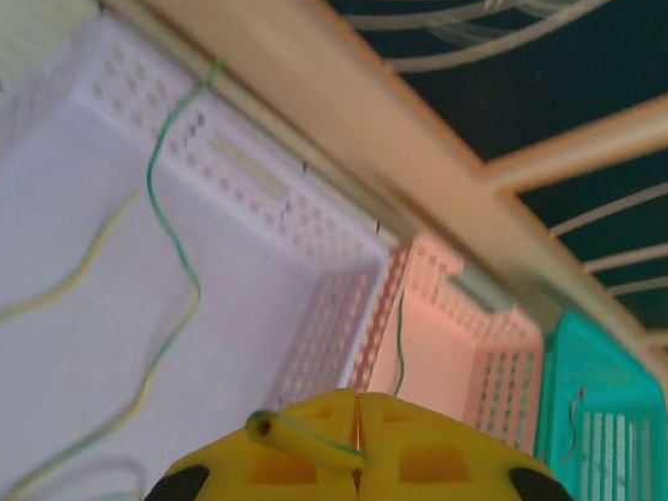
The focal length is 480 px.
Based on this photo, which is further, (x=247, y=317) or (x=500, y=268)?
(x=500, y=268)

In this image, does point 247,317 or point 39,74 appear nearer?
point 39,74

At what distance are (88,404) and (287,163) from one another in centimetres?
19.8

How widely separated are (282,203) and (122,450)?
195mm

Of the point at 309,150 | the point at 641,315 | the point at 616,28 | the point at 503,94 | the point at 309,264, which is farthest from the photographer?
the point at 641,315

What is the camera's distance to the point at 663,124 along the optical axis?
334 millimetres

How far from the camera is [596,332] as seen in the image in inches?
20.29

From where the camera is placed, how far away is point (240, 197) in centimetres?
37.2

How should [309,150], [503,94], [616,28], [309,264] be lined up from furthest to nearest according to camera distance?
[309,150]
[309,264]
[503,94]
[616,28]

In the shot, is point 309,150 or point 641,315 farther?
point 641,315

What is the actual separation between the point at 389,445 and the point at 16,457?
293mm

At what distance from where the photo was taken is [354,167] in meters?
0.489

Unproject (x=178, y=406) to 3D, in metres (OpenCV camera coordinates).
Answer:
(-0.107, 0.107, 0.336)

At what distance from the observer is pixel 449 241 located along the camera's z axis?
0.548 m

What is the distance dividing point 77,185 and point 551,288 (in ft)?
1.658

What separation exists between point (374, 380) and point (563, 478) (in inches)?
13.35

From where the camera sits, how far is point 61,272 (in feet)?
1.008

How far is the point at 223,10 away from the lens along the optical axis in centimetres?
37.6

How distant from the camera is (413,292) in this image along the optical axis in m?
0.482

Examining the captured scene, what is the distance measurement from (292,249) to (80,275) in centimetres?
16.0

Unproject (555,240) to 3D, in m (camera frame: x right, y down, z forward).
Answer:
(0.230, -0.011, 0.489)

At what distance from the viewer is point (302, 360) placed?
374mm

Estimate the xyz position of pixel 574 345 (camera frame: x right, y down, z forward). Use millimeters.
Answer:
(271, 107, 531)
